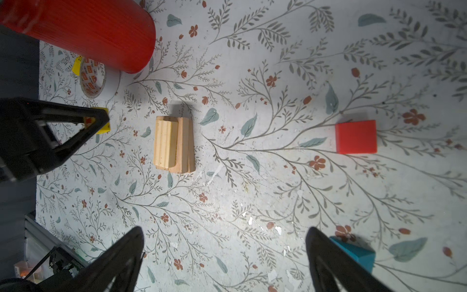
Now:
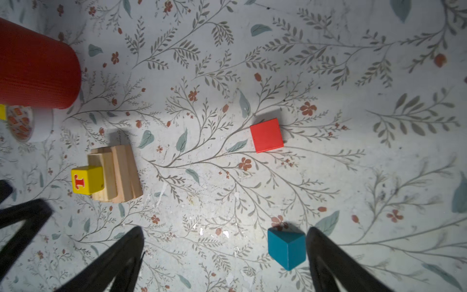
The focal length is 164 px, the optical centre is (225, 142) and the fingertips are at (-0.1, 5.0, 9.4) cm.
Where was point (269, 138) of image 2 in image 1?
[359, 141]
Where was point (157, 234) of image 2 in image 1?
[202, 212]
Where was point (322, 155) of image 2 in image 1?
[419, 172]
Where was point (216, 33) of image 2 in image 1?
[314, 18]
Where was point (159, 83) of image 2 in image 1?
[236, 63]
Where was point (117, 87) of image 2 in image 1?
[189, 60]
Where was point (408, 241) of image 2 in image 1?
out of view
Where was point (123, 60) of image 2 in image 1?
[201, 34]
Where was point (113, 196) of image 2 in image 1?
[171, 165]
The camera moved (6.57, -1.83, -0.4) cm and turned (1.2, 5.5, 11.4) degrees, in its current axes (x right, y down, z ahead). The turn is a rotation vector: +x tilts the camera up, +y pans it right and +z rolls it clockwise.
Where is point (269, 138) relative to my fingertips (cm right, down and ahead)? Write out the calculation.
Match in image 1: (359, 141)
Lens distortion: small
Corrected for the turn = (359, 141) rotated by (-1.2, -5.5, -11.4) degrees = (332, 121)
Disparity in x = 332 - 269 = 63 px
Pixels from centre = 332 - 225 = 107 px
Depth = (focal length * move right - pixels from centre * move ahead) / disparity = (164 * 6.57 - 107 * (-0.4)) / 63 = (1077.48 - (-42.8)) / 63 = 1120.28 / 63 = 17.8 cm
Right of the camera = (x - centre x) * depth / focal length = (269 - 225) * 17.8 / 164 = 4.8 cm
Down from the camera = (y - centre y) * depth / focal length = (138 - 142) * 17.8 / 164 = -0.4 cm
From the fingertips = (right, down, depth) - fingertips = (4.8, -0.4, 17.8) - (-0.1, 5.0, 9.4) = (4.9, -5.4, 8.4) cm
Would the fingertips close on that exact spot? no
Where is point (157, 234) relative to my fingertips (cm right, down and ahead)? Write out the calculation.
Match in image 1: (202, 212)
Lens distortion: small
Corrected for the turn = (202, 212) rotated by (-1.2, -5.5, -11.4) degrees = (201, 222)
Disparity in x = 201 - 157 = 44 px
Pixels from centre = 201 - 225 = -24 px
Depth = (focal length * move right - pixels from centre * move ahead) / disparity = (164 * 6.57 - (-24) * (-0.4)) / 44 = (1077.48 - 9.6) / 44 = 1067.88 / 44 = 24.3 cm
Right of the camera ~ -10.0 cm
Down from the camera ~ 12.8 cm
From the fingertips = (right, down, depth) - fingertips = (-10.0, 12.8, 24.3) - (-0.1, 5.0, 9.4) = (-9.9, 7.8, 14.9) cm
Would the fingertips close on that exact spot? no
